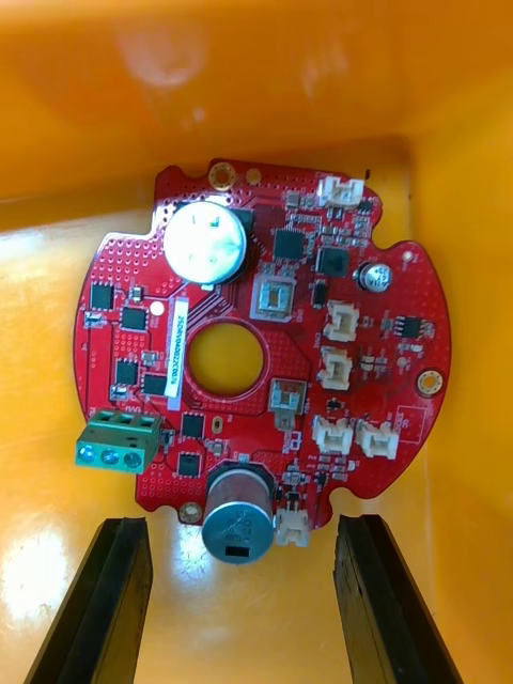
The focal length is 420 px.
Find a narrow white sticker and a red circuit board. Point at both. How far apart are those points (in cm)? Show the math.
Narrow white sticker: at (179, 344), depth ≈ 10.1 cm
Red circuit board: at (263, 343), depth ≈ 10.1 cm
Gap across the image ≈ 2.0 cm
Depth gap = 10.1 - 10.1 = 0.0 cm
Distance = sqrt(gap across the image^2 + depth gap^2) = sqrt(2.0^2 + 0.0^2) = 2.0 cm
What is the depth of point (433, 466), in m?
0.121
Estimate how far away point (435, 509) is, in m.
0.124
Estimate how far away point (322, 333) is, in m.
0.099
